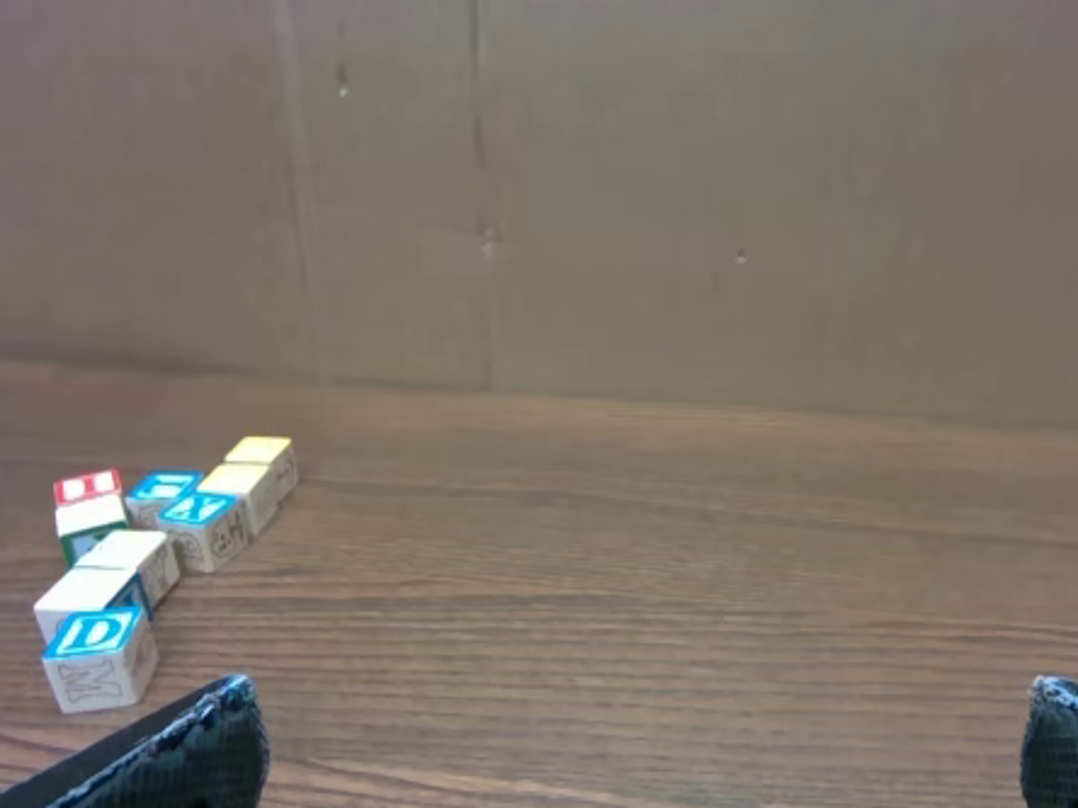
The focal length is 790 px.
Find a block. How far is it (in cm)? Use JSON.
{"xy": [98, 656], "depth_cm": 31.6}
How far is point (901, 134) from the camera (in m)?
0.537
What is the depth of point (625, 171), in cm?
56.6
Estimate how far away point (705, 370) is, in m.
0.623
